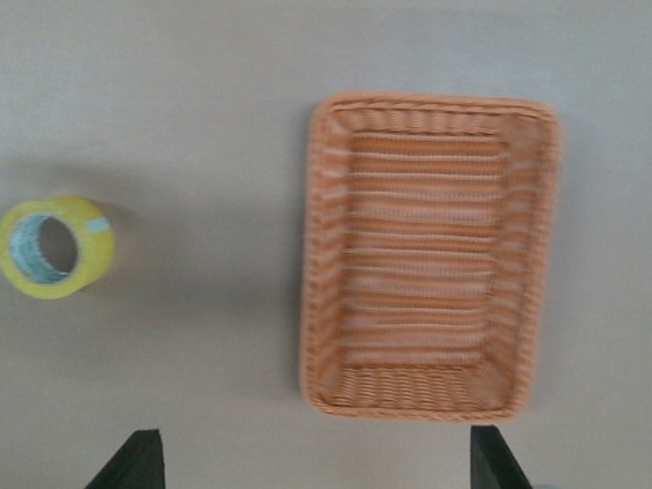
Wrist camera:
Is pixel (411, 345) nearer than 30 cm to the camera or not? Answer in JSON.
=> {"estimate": false}
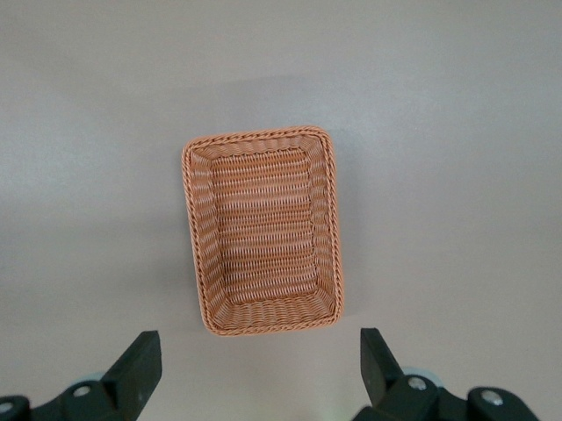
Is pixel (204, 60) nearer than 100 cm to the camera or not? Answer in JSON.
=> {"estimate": true}
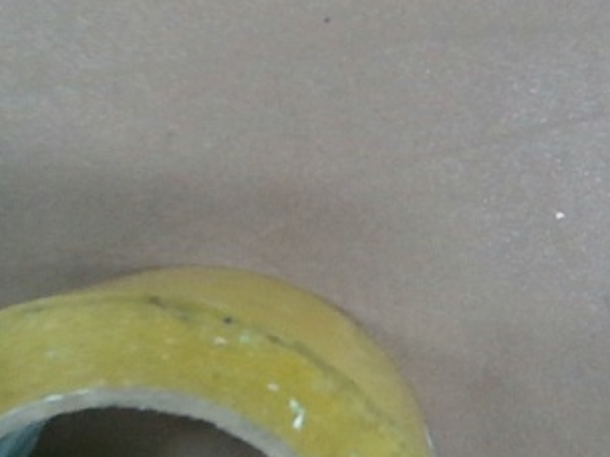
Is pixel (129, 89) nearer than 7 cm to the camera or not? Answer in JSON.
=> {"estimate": false}
